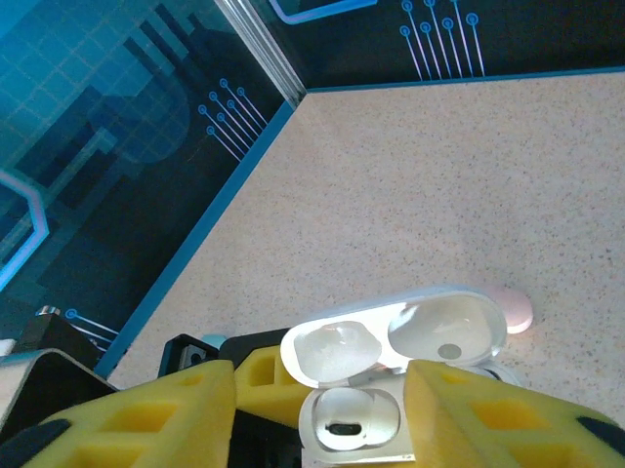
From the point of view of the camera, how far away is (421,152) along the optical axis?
56.6 cm

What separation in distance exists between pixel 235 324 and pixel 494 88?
52.0 cm

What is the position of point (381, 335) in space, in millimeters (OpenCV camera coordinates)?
(17, 25, 99)

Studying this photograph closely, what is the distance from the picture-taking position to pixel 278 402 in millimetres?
121

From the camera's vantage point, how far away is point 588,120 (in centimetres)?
45.4

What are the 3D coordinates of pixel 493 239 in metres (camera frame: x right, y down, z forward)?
(0.205, 0.002, 0.434)

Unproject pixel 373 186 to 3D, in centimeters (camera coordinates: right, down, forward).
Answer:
(9.0, -7.8, 57.9)

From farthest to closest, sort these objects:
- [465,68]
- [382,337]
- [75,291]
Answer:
[75,291], [465,68], [382,337]

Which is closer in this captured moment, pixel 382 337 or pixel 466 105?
pixel 382 337

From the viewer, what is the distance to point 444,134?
0.56m

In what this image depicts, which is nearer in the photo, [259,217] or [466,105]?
[466,105]

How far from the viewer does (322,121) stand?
2.464 feet

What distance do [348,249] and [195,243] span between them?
0.35 meters

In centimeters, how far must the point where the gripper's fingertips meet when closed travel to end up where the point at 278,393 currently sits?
3.4

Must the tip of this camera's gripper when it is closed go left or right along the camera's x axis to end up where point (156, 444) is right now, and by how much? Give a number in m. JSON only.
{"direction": "left", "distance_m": 0.025}

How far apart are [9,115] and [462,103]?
0.67m

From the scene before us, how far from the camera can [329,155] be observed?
677 mm

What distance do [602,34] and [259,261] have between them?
55.5 centimetres

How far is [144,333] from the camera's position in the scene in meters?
0.67

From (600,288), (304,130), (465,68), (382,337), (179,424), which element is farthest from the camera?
(304,130)

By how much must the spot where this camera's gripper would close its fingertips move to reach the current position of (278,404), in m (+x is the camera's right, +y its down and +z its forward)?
(-0.013, 0.018, 0.028)

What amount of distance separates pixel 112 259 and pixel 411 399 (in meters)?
0.72

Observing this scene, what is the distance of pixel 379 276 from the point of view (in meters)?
0.49

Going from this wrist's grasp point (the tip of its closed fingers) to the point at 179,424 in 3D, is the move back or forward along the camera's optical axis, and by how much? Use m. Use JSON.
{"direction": "back", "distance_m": 0.031}

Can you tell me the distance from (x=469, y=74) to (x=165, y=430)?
2.264 ft

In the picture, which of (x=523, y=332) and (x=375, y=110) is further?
(x=375, y=110)

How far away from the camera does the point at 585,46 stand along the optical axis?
19.44 inches
